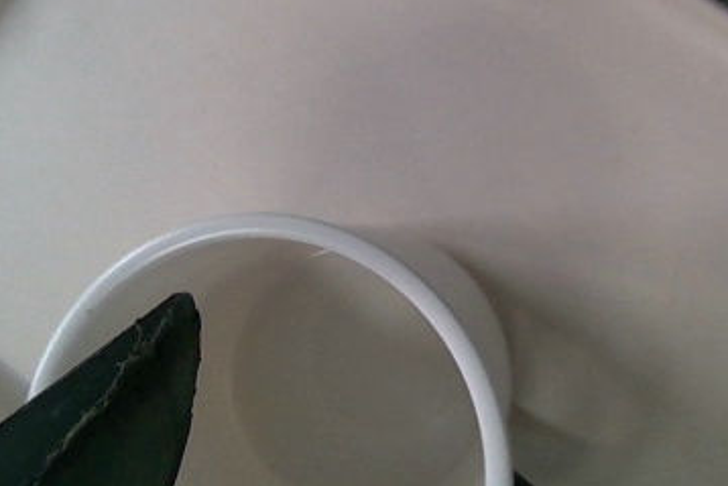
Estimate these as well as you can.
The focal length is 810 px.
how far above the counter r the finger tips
The tips are 136 mm up.
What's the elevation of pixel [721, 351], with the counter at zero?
Its height is 0 mm.
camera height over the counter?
It's 239 mm up.
